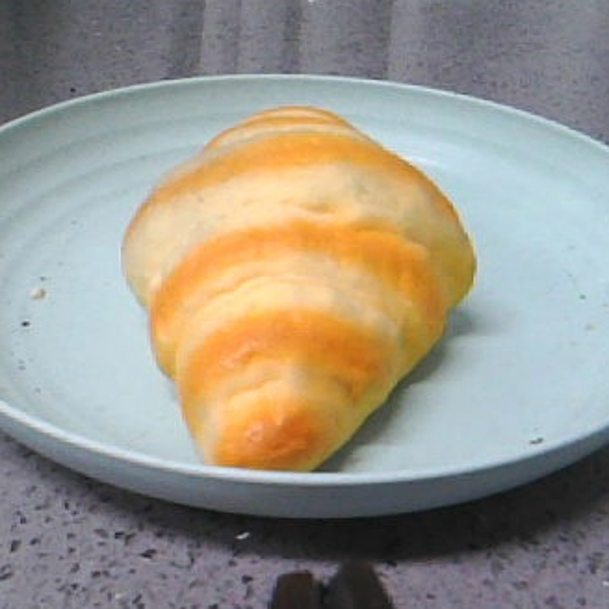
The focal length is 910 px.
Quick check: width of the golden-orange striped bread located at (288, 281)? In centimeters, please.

7.7 centimeters

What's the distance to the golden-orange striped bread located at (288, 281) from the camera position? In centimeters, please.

19.4 centimeters

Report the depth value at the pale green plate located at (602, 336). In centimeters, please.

23.9 centimeters

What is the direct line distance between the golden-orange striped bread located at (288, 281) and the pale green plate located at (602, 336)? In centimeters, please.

9.2 centimeters

